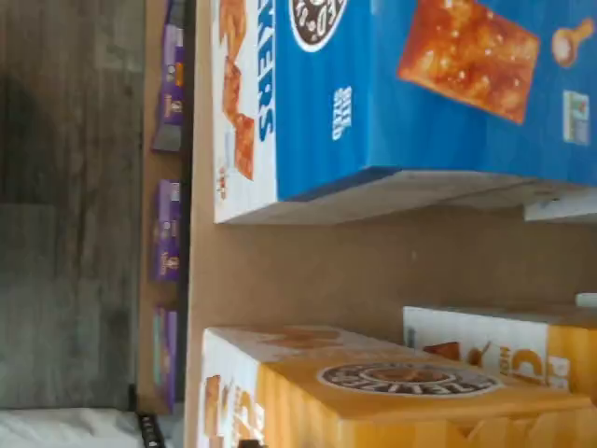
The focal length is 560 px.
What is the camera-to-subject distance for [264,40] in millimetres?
221

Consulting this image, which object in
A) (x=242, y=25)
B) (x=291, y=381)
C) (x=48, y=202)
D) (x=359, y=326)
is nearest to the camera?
(x=291, y=381)

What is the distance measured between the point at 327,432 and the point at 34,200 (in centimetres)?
96.9

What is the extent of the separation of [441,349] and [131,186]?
2.698 ft

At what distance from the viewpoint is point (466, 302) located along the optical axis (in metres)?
0.383

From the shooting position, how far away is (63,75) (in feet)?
3.281

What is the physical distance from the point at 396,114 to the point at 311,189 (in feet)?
0.157

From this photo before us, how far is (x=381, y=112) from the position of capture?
0.433 feet

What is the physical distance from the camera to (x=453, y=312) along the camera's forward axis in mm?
314

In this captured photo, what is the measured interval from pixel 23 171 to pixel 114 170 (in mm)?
145

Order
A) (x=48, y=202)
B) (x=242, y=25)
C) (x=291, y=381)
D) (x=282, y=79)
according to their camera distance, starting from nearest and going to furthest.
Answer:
(x=291, y=381) → (x=282, y=79) → (x=242, y=25) → (x=48, y=202)

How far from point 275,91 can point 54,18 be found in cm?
96.4

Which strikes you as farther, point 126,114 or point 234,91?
point 126,114

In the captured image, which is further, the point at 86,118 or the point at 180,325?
the point at 86,118

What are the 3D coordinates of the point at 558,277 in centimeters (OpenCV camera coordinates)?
(18.3, 3.1, 41.1)

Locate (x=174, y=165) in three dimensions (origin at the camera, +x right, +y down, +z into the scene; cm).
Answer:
(-22.9, -11.9, 97.8)

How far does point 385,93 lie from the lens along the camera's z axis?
0.433 ft

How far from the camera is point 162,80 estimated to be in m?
0.784

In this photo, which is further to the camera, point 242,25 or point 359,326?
point 359,326

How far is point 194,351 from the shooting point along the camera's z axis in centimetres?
32.2

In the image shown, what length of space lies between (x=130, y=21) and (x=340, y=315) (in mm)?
891

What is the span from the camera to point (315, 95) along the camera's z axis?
6.63 inches

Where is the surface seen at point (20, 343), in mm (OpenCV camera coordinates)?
(-479, 183, 948)
